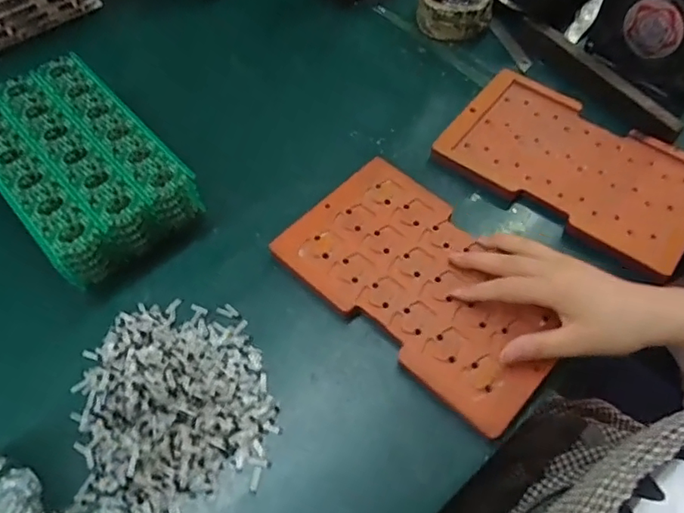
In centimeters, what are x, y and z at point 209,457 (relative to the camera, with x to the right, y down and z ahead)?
(-9.2, 14.2, 38.9)

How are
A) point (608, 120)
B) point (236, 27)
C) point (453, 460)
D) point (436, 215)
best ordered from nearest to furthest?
point (453, 460) → point (436, 215) → point (608, 120) → point (236, 27)

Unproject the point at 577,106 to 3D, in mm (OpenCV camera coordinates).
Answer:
(240, -152, 541)

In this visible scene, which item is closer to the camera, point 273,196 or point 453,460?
point 453,460

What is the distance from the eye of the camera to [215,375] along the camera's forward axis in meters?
0.42

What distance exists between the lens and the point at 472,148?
52.4cm

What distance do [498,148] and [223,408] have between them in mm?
343

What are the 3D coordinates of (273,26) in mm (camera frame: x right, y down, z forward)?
(-76, -257, 621)

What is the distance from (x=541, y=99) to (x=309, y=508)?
1.442ft

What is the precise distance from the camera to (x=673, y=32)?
523 mm

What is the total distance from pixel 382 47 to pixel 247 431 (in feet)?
1.40

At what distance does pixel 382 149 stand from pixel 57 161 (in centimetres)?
28.4

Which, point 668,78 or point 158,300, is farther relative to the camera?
point 668,78

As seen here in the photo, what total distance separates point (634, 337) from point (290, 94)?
0.40 metres

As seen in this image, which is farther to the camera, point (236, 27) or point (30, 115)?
point (236, 27)

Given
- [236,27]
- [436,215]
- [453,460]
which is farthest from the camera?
[236,27]

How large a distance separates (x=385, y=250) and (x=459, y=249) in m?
0.06

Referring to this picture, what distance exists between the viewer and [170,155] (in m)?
0.46

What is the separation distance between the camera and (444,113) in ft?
1.85

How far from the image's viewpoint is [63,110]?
1.613 feet

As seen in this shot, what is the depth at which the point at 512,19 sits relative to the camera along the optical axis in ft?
2.00

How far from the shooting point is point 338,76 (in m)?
0.57

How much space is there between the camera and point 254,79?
23.50 inches
